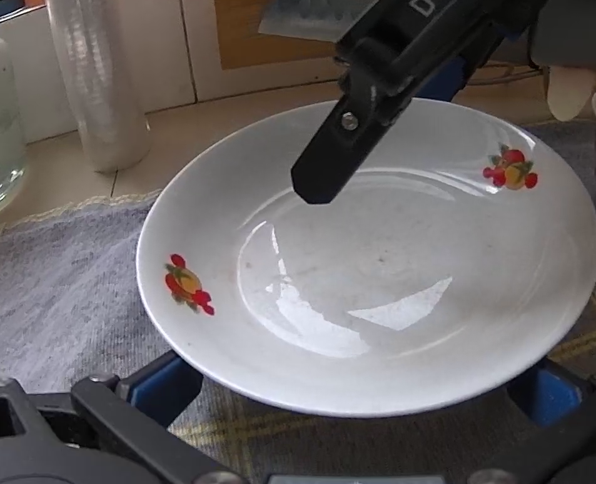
The distance from the camera to the grey checked cloth located at 61,279 is eight inches.
The scene depth at the spot at pixel 18,155 is eleven inches.
From where the picture was taken, the spot at pixel 23,115 is about thirteen inches away.
